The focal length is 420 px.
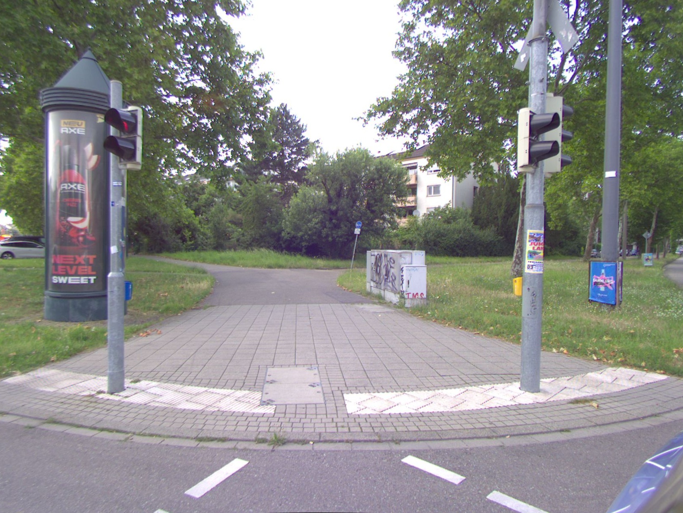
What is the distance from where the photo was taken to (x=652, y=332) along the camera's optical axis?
7017mm

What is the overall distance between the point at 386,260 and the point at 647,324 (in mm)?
6284

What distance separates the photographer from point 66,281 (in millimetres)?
8058

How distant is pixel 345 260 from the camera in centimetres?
2952

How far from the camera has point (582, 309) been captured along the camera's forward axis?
9.43m

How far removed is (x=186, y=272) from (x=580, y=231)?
71.9 meters

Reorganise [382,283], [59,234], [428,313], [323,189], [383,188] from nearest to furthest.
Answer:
[59,234]
[428,313]
[382,283]
[323,189]
[383,188]

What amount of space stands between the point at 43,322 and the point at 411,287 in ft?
26.9

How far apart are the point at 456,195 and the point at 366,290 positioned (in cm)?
4158

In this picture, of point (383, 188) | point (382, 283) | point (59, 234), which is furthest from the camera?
point (383, 188)

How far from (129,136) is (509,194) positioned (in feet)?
162

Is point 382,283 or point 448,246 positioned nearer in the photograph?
point 382,283

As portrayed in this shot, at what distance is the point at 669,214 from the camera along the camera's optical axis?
56516mm

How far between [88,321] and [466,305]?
800 cm

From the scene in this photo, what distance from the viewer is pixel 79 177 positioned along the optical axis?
7.90m

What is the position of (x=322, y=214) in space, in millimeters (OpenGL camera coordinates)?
(-1373, 2941, -30638)

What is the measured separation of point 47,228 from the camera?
320 inches

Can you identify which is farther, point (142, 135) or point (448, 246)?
point (448, 246)

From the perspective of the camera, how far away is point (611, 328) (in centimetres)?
732

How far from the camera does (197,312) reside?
10204mm

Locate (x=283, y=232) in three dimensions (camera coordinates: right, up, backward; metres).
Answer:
(-4.43, 1.76, -32.19)

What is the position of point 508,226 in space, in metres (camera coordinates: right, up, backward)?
(18.77, 3.24, -48.76)

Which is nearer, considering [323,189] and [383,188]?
[323,189]
